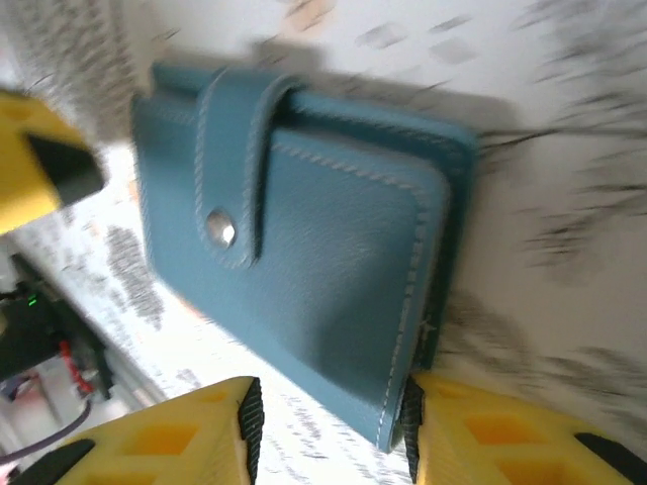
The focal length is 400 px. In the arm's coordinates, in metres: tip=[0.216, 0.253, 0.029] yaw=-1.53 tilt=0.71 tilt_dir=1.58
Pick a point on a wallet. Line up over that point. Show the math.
Wallet: pixel (303, 252)
Spot straight below the gripper: (339, 385)
Gap right in the picture ≈ -0.010 m
Gap up in the picture ≈ 0.032 m
Picture right, in the arm's axes = (cos(yaw), sin(yaw)) = (cos(-1.53), sin(-1.53)) = (0.041, -0.999)
Picture up, in the arm's axes = (-sin(yaw), cos(yaw)) = (0.999, 0.041)
Move = gap right × picture right + gap up × picture up = -0.010 × (0.041, -0.999) + 0.032 × (0.999, 0.041) = (0.032, 0.011) m
Goal = tip + move = (0.216, 0.253) + (0.032, 0.011) = (0.248, 0.264) m
Distance to move = √(0.032² + 0.011²) = 0.034 m
Lined up before the move (within 0.02 m)? 0.034 ≥ 0.02, so no
